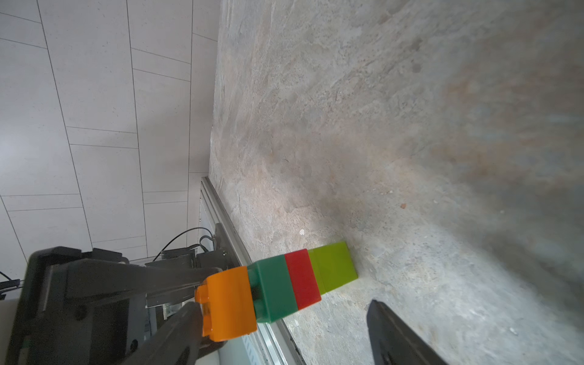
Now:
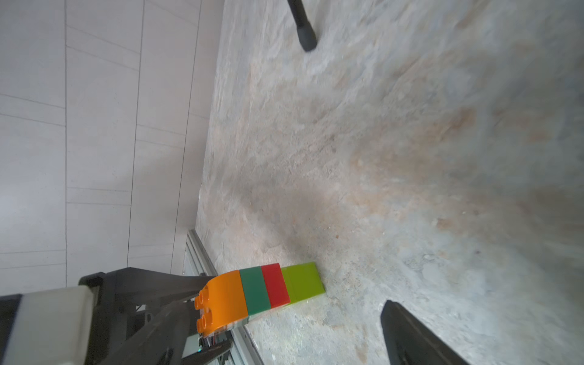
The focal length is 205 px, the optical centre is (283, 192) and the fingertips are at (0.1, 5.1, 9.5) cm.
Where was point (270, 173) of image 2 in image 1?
[300, 111]
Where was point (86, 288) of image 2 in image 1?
[17, 297]
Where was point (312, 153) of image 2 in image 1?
[372, 76]
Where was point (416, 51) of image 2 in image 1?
out of view
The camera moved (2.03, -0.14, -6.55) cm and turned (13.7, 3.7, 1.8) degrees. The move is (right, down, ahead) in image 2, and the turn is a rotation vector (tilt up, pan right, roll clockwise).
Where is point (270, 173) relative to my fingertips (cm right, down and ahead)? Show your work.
Match in image 1: (300, 111)
Lens distortion: small
Without the rotation = (300, 111) rotated by (-13.7, -3.7, -1.8) degrees = (284, 164)
Parallax in x = 284 - 270 = 14 px
Pixels from centre = 284 - 283 = 1 px
Depth = (focal length * move right - pixels from centre * move ahead) / parallax = (205 * 2.03 - 1 * (-6.55)) / 14 = (416.15 - (-6.55)) / 14 = 422.7 / 14 = 30.2 cm
Right of the camera: about -1.9 cm
Down from the camera: about -2.6 cm
Offset = (right, down, depth) - fingertips = (-1.9, -2.6, 30.2) - (0.1, 5.1, 9.5) = (-2.0, -7.7, 20.7) cm
Between the fingers? no
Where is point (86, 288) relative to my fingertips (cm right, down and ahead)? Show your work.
Match in image 1: (17, 297)
Lens distortion: small
Without the rotation = (17, 297) rotated by (-13.7, -3.7, -1.8) degrees = (-76, 398)
Parallax in x = -76 - 86 = -162 px
Pixels from centre = -76 - 283 = -359 px
Depth = (focal length * move right - pixels from centre * move ahead) / parallax = (205 * 2.03 - (-359) * (-6.55)) / (-162) = (416.15 - 2351.45) / (-162) = -1935.3 / (-162) = 11.9 cm
Right of the camera: about -11.5 cm
Down from the camera: about 5.2 cm
Offset = (right, down, depth) - fingertips = (-11.5, 5.2, 11.9) - (0.1, 5.1, 9.5) = (-11.6, 0.1, 2.4) cm
Between the fingers? no
